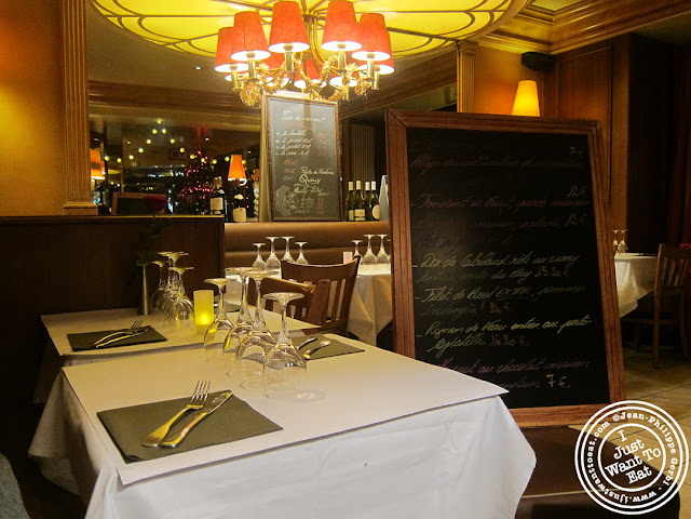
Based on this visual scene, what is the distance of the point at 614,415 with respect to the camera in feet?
6.24

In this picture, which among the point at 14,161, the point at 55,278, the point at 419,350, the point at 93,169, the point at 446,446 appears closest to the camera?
the point at 446,446

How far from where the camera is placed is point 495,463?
111 cm

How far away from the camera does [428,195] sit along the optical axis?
1.80 metres

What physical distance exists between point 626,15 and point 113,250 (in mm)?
5071

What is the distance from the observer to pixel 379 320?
3.75m

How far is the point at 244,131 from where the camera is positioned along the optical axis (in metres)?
10.9

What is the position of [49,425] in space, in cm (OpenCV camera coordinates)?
(-60, 34, 120)

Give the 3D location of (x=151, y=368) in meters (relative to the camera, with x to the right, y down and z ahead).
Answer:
(-0.44, 0.24, 1.33)

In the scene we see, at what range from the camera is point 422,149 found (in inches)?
70.9

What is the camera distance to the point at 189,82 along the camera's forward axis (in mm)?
7840

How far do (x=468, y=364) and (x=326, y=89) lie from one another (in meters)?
6.50

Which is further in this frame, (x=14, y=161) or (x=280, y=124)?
(x=280, y=124)

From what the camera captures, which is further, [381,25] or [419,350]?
[381,25]

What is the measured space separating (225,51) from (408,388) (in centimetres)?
370

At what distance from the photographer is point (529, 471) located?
1090mm

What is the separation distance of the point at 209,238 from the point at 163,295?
823mm

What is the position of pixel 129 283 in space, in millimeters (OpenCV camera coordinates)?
(-910, 102, 2471)

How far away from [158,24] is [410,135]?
13.6 feet

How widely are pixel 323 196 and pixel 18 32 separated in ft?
8.42

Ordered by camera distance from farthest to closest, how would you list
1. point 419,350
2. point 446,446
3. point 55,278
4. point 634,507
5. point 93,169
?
point 93,169
point 55,278
point 419,350
point 634,507
point 446,446

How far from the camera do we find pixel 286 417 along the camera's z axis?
98cm

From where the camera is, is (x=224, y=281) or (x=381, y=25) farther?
(x=381, y=25)
